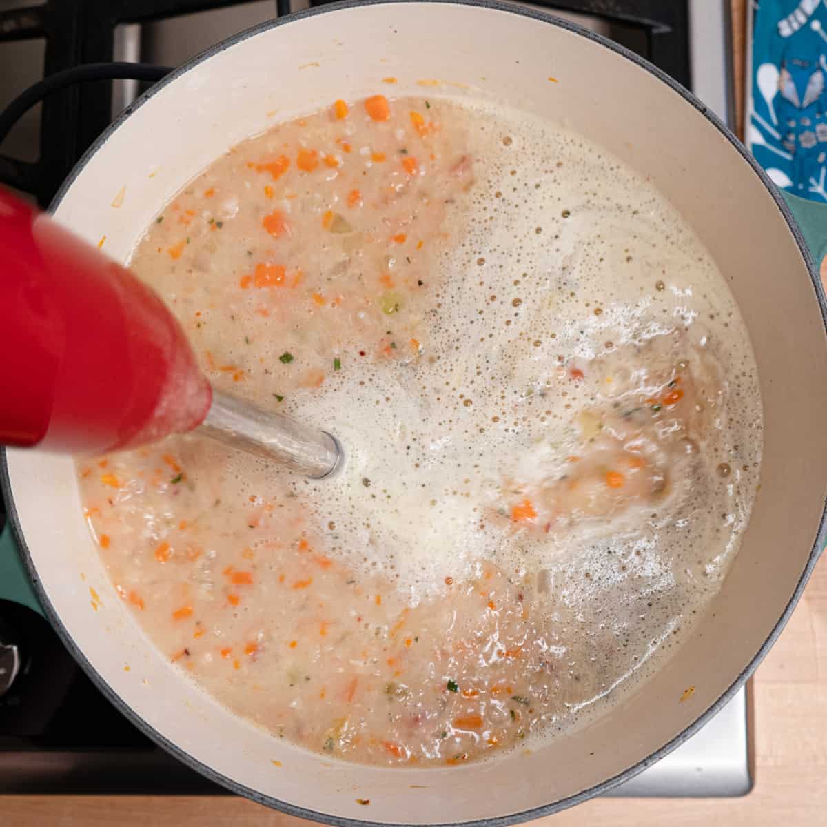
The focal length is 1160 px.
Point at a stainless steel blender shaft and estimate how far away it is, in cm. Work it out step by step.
Location: (270, 437)
Opposite edges: (207, 412), (340, 462)
Apparent span = √((340 − 207)² + (462 − 412)²) = 142 px
Actual span ≈ 5.0 cm
Distance from the camera = focal length × actual span / apparent span = 1160 × 5.0 / 142 = 40.8 cm
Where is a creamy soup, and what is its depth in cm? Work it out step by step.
Location: (446, 427)
Opposite edges: (346, 755), (525, 115)
Apparent span = √((525 − 346)² + (755 − 115)²) = 665 px
Actual span ≈ 27.0 cm
Distance from the camera = focal length × actual span / apparent span = 1160 × 27.0 / 665 = 47.1 cm
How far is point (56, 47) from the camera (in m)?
0.49
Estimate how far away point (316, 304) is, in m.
0.47
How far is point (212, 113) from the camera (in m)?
0.47
